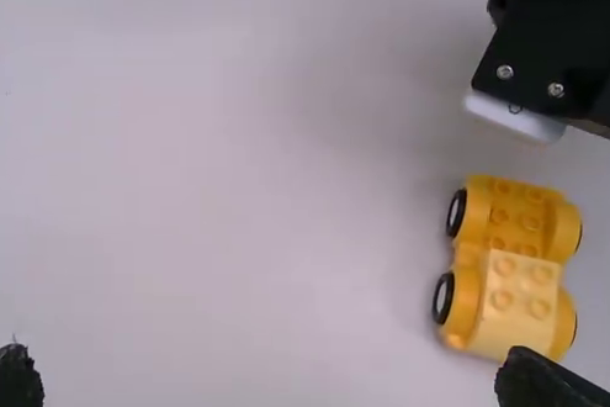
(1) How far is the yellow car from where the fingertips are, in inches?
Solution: 6.6 inches
